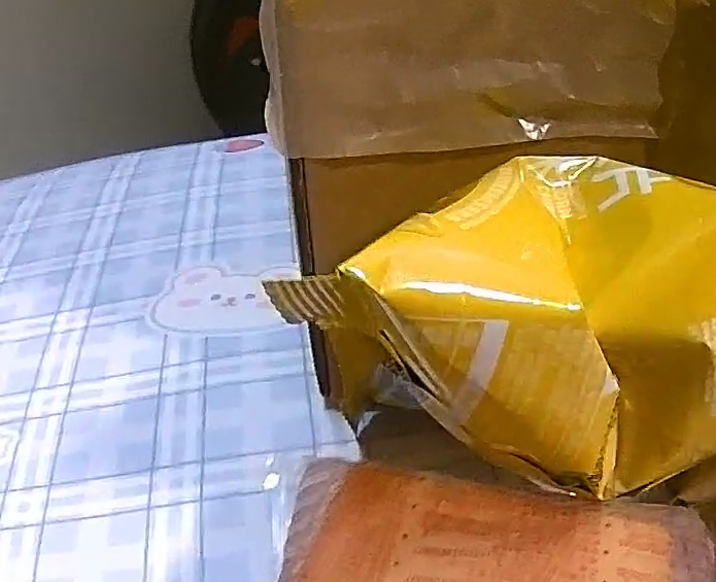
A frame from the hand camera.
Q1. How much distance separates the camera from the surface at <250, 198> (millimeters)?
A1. 418

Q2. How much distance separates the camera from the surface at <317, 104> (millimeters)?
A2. 194

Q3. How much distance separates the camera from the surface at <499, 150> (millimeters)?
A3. 207

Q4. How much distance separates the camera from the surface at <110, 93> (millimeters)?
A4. 1321

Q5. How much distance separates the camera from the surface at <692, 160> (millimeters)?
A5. 206

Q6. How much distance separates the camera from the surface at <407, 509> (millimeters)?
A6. 149

